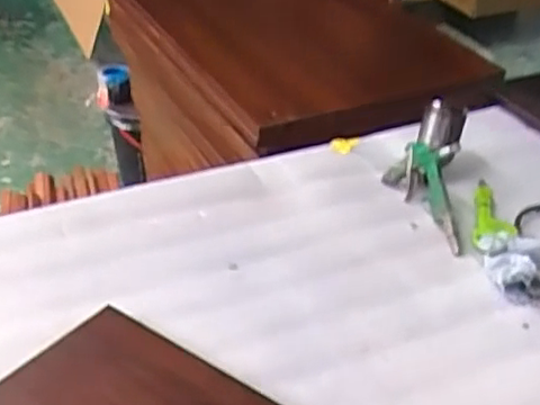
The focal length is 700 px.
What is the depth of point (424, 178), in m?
0.816
